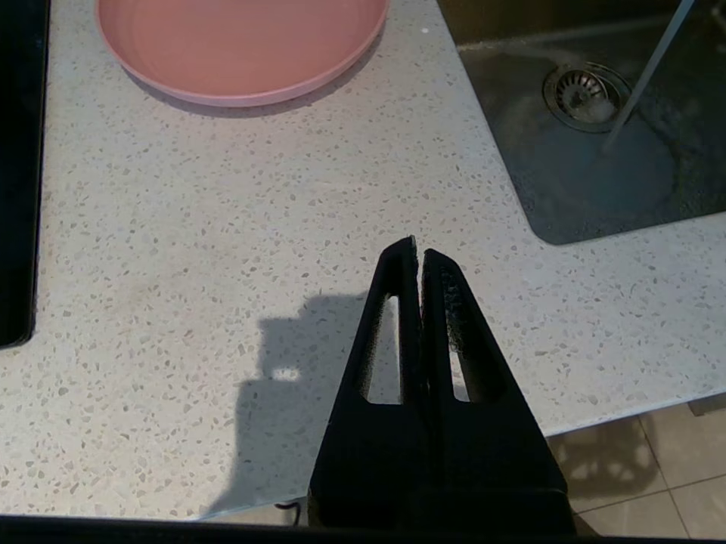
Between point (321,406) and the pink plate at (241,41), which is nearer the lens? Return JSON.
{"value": "point (321,406)"}

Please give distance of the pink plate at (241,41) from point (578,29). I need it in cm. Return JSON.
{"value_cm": 50.1}

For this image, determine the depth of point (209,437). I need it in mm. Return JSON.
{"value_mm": 249}

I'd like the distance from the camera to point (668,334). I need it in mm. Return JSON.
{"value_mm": 282}

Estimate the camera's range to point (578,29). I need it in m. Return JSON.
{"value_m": 0.650}

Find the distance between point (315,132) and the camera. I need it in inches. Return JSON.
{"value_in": 13.1}

